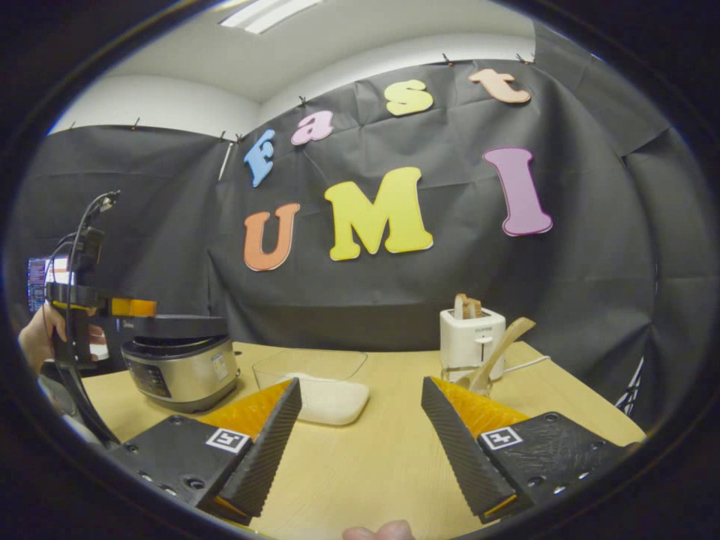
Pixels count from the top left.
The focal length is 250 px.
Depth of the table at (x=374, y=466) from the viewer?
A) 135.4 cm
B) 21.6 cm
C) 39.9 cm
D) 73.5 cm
B)
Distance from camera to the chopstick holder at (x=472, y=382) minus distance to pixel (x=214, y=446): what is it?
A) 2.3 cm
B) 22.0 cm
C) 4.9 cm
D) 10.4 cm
B)
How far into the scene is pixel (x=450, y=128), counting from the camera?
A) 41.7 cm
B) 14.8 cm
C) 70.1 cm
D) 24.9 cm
C)
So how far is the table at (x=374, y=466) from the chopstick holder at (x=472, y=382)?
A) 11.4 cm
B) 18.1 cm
B)
